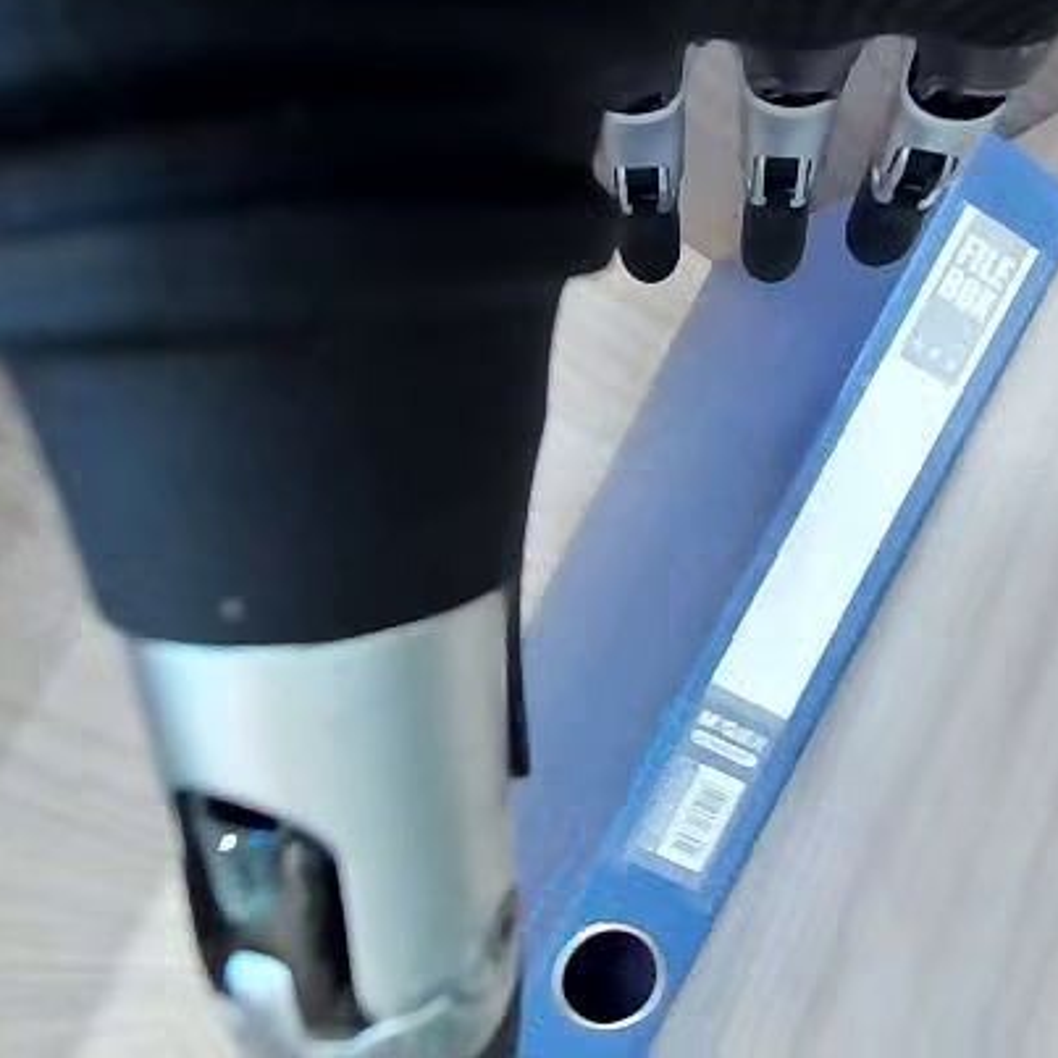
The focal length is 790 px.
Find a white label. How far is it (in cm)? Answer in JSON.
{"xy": [917, 387], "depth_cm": 22.6}
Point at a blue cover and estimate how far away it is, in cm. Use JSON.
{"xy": [631, 846], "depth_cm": 21.0}
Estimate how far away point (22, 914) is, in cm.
34.9
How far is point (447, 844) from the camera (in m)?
0.071
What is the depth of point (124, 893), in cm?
36.4
